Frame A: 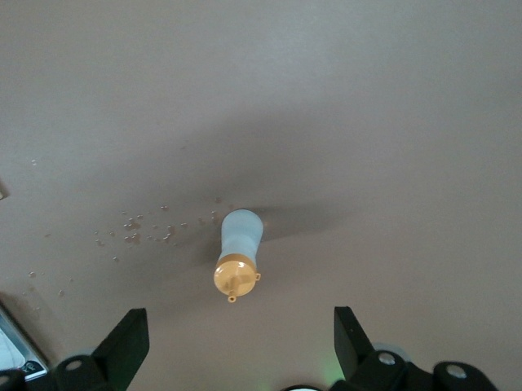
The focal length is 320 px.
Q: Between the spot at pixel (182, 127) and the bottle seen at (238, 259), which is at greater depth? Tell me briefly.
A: The spot at pixel (182, 127) is more distant.
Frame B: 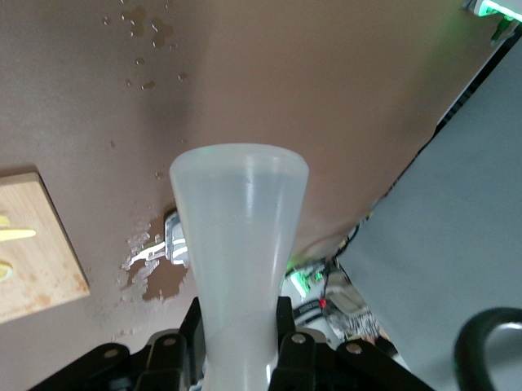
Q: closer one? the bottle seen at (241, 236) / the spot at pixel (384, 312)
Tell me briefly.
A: The bottle seen at (241, 236) is closest.
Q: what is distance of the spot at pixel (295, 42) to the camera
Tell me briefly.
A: Depth: 40.5 centimetres.
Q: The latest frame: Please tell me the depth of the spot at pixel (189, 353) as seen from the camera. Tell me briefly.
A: Roughly 12.1 centimetres from the viewpoint.
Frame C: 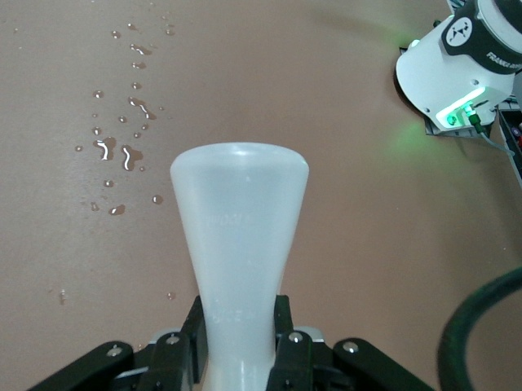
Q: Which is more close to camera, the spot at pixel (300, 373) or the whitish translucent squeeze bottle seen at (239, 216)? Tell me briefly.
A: Closer: the spot at pixel (300, 373)
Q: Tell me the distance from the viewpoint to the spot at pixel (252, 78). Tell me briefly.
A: Roughly 44.2 centimetres.
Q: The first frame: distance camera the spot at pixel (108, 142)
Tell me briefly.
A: It's 50.2 centimetres away.
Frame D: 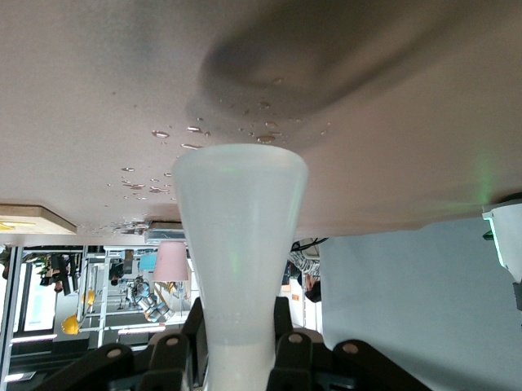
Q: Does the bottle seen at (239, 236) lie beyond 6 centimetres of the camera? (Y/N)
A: Y.
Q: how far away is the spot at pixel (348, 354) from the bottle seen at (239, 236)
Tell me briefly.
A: That's roughly 5.8 centimetres.
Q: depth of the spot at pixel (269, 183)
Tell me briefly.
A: 13.0 centimetres, roughly.
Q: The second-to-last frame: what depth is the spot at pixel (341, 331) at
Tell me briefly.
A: Looks like 36.4 centimetres.
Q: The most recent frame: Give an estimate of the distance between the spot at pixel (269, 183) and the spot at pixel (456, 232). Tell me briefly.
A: Straight line: 148.7 centimetres.
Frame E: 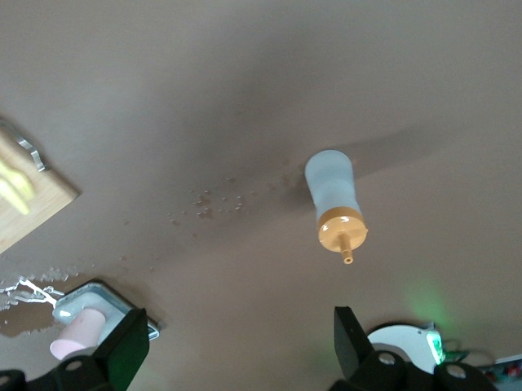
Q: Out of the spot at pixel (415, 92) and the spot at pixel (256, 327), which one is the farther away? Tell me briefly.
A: It would be the spot at pixel (256, 327).
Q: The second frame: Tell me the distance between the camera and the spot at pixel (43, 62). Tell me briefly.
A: Roughly 29.6 centimetres.
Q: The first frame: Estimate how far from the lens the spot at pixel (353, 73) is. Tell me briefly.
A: Somewhere near 46.7 centimetres.
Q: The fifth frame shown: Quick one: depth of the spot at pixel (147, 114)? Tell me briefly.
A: Depth: 45.8 centimetres.
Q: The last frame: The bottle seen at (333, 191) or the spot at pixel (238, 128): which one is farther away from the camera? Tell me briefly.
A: The spot at pixel (238, 128), it's more distant.
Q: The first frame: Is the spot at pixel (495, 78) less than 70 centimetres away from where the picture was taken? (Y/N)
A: Y.
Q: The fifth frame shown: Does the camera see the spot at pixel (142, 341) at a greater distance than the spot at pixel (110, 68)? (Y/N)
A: N.
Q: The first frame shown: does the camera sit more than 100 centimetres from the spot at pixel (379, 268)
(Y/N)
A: N.
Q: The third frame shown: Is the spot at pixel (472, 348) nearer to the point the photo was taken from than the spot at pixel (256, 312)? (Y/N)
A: N.
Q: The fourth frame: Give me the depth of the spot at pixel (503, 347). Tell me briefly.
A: About 115.9 centimetres from the camera.
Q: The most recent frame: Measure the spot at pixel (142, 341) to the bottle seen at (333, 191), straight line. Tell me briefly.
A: I'd say 29.4 centimetres.
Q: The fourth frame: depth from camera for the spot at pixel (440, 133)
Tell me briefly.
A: Its depth is about 20.8 centimetres.
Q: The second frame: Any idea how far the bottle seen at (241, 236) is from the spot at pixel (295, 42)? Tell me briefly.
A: roughly 35.4 centimetres
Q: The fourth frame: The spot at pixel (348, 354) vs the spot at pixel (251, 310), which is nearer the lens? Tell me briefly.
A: That's the spot at pixel (348, 354).
